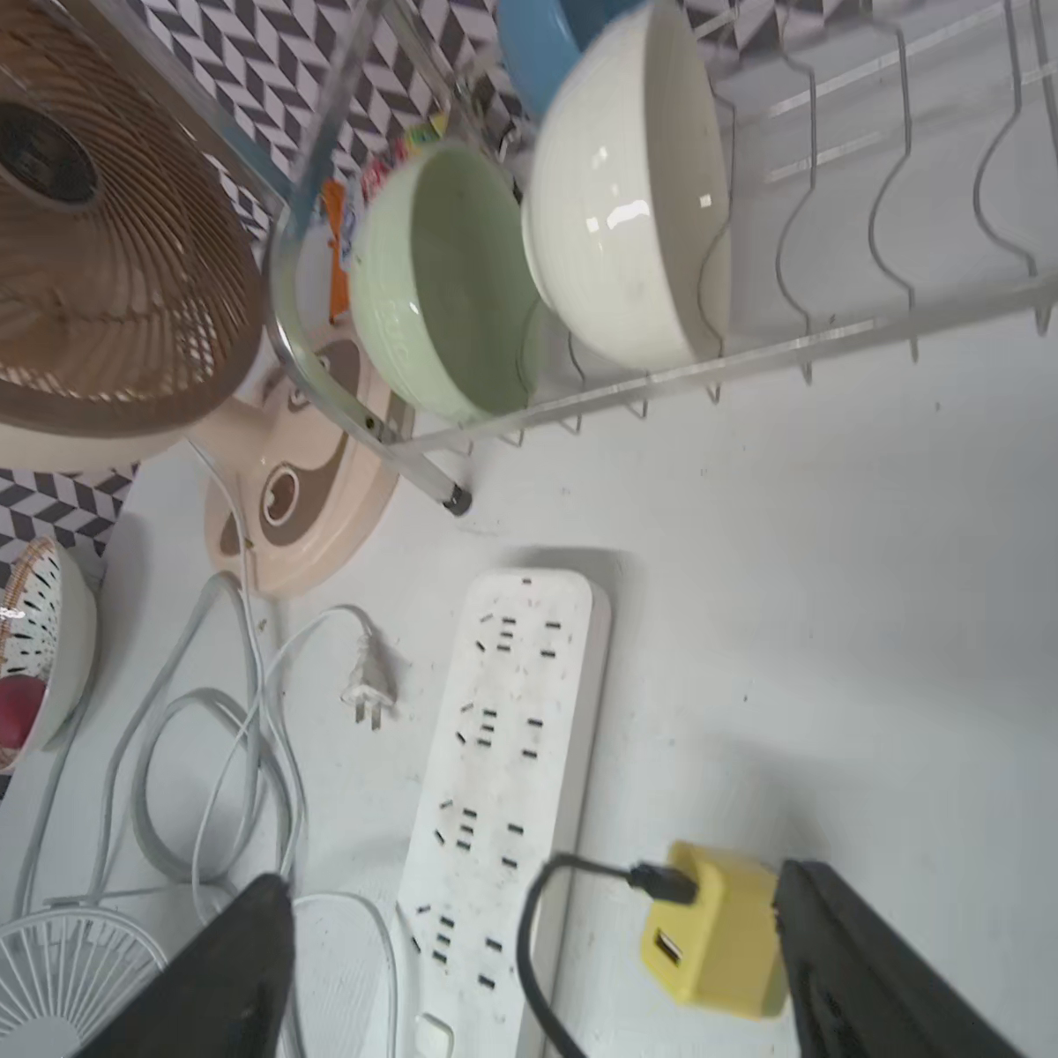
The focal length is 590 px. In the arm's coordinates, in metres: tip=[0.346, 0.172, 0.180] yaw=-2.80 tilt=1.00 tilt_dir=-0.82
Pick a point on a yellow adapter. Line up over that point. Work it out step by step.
Yellow adapter: pixel (716, 925)
Spot straight below the gripper: (684, 859)
Offset right in the image ≈ 0.008 m
Offset up in the image ≈ -0.016 m
Image right, in the arm's axes = (cos(yaw), sin(yaw)) = (cos(-2.80), sin(-2.80)) = (-0.942, -0.335)
Image up, in the arm's axes = (-sin(yaw), cos(yaw)) = (0.335, -0.942)
Move = offset right * image right + offset up * image up = 0.008 * (-0.942, -0.335) + (-0.016) * (0.335, -0.942) = (-0.013, 0.012) m
Target = tip + move = (0.346, 0.172) + (-0.013, 0.012) = (0.333, 0.184) m
Distance to move = sqrt((-0.013)^2 + 0.012^2) = 0.018 m
Lined up before moving (within 0.02 m)? 0.018 < 0.02, so yes
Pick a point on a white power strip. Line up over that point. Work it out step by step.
White power strip: pixel (518, 733)
Spot straight below the gripper: (684, 859)
Offset right in the image ≈ -0.071 m
Offset up in the image ≈ 0.043 m
Image right, in the arm's axes = (cos(yaw), sin(yaw)) = (cos(-2.80), sin(-2.80)) = (-0.942, -0.335)
Image up, in the arm's axes = (-sin(yaw), cos(yaw)) = (0.335, -0.942)
Move = offset right * image right + offset up * image up = -0.071 * (-0.942, -0.335) + 0.043 * (0.335, -0.942) = (0.081, -0.017) m
Target = tip + move = (0.346, 0.172) + (0.081, -0.017) = (0.427, 0.155) m
Distance to move = sqrt(0.081^2 + (-0.017)^2) = 0.083 m
Lined up before moving (within 0.02 m)? 0.083 >= 0.02, so no
